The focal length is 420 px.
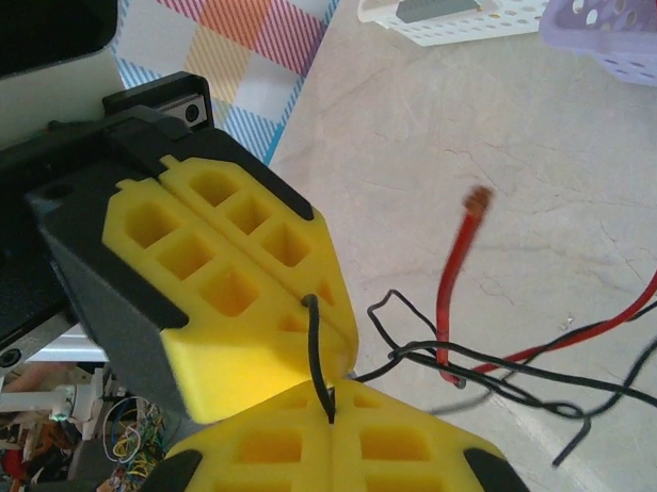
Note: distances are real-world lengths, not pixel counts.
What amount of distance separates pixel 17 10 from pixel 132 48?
57.9cm

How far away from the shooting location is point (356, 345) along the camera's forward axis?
0.312 ft

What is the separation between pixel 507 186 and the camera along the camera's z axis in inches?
12.76

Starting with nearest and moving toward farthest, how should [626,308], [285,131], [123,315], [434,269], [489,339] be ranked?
[123,315]
[626,308]
[489,339]
[434,269]
[285,131]

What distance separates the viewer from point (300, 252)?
0.106 metres

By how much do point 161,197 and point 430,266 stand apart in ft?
0.996

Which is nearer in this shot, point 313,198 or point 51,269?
point 51,269

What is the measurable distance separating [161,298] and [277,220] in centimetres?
3.4

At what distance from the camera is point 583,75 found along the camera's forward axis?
0.958 feet

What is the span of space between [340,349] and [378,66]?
1.537 feet

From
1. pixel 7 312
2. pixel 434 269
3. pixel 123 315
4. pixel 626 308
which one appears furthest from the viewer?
pixel 434 269

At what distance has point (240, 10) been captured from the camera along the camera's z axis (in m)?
0.608

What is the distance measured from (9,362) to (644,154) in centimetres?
32.4

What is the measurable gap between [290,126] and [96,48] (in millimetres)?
563

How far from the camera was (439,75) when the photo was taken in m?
0.408

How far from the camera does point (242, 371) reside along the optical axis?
0.283 ft

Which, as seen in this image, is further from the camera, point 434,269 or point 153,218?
point 434,269

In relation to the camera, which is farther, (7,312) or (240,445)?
(7,312)

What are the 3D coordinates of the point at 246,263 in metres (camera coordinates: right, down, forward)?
(-0.018, 0.004, 0.093)

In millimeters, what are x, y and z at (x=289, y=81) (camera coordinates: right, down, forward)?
(-64, -272, 689)

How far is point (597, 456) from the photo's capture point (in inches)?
9.45

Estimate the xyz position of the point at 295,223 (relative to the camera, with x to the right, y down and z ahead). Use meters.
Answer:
(-0.008, -0.006, 0.105)

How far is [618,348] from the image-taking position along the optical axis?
24.3 cm
